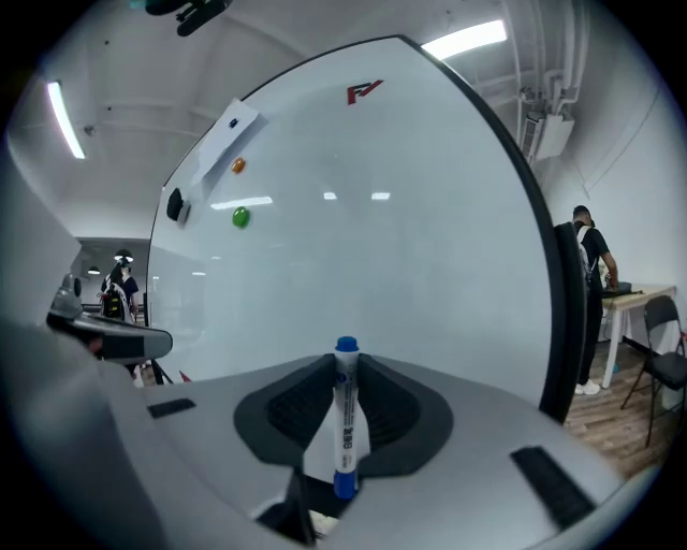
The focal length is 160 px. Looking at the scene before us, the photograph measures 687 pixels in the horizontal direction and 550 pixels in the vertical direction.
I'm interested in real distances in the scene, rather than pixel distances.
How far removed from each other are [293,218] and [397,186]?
0.114 m

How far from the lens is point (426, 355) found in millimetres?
116

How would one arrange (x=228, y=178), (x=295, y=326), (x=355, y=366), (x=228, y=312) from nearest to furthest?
(x=355, y=366) < (x=295, y=326) < (x=228, y=312) < (x=228, y=178)

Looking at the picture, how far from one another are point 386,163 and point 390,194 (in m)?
0.037

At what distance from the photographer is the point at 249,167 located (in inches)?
8.50

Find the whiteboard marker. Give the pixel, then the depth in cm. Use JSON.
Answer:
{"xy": [345, 424], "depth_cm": 9.4}

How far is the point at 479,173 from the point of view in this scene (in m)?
0.111

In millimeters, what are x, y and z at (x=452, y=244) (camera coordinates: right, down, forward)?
(85, -24, 117)

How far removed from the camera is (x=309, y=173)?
0.171m

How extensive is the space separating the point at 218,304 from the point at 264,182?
195 mm

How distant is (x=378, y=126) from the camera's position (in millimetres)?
148

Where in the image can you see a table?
[633, 297]

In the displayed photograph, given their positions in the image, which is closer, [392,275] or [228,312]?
[392,275]

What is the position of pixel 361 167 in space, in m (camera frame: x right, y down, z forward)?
(0.014, -0.110, 0.150)

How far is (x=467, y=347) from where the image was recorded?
0.347ft

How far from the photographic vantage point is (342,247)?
14.8 cm

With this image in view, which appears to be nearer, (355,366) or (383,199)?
(355,366)

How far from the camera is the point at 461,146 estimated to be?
0.117 meters

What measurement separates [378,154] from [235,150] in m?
0.305

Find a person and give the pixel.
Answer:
[587,263]
